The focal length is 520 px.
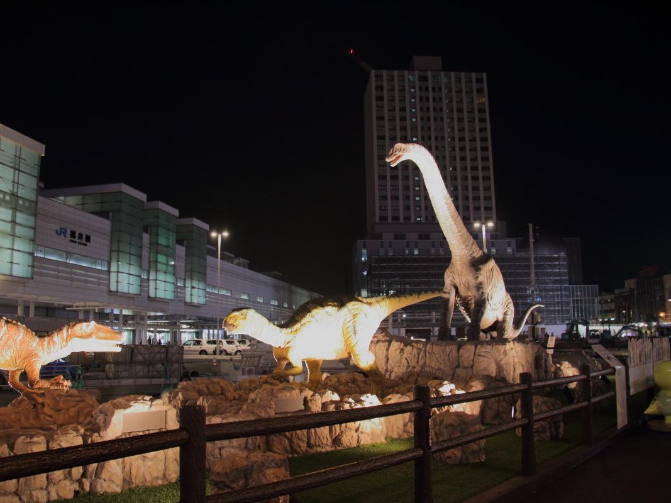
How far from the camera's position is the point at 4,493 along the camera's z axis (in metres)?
3.37

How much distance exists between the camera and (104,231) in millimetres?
28340

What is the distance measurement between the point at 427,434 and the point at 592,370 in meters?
8.48

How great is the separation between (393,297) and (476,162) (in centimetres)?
6778

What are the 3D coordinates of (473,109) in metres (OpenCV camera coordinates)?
(19.54, -20.03, 73.22)

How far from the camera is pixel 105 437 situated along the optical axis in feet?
13.3

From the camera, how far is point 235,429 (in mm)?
2057

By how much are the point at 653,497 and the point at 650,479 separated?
529 mm

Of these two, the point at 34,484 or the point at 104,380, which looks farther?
the point at 104,380

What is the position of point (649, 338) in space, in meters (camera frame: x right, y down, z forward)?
(4.74, 1.32, 7.87)

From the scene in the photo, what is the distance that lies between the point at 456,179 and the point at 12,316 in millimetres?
58586

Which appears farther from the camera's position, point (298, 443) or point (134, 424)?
point (298, 443)

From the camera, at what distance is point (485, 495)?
3.49 meters

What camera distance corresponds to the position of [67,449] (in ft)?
5.25

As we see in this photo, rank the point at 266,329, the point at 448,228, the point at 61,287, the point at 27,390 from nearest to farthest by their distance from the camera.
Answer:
the point at 27,390 → the point at 266,329 → the point at 448,228 → the point at 61,287

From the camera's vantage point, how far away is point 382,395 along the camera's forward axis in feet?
22.5

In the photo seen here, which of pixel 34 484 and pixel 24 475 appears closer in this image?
pixel 24 475

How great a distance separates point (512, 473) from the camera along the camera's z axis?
4.31 m

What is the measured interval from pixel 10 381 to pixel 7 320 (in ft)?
1.95

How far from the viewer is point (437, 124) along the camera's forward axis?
2835 inches

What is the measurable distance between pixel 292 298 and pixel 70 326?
193ft

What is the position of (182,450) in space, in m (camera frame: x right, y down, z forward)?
(-0.56, 0.73, 1.88)

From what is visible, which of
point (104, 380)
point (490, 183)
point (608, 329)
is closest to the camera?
point (104, 380)
